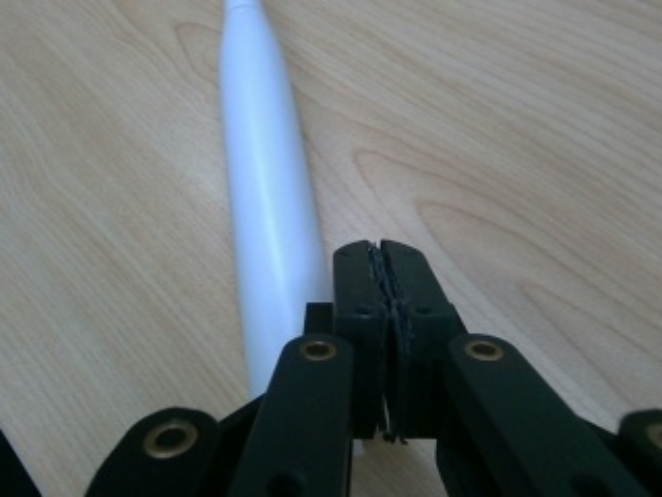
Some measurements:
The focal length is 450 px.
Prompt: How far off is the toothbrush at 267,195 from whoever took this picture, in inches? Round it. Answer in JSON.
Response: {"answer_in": 5}

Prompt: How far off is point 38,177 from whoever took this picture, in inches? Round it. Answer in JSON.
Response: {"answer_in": 6}

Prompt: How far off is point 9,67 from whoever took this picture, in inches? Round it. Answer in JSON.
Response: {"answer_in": 7}

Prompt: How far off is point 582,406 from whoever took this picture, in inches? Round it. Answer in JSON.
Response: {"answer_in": 5}

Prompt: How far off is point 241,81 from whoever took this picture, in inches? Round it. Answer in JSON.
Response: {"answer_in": 6}

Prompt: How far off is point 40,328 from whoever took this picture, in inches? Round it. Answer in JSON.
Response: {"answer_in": 5}

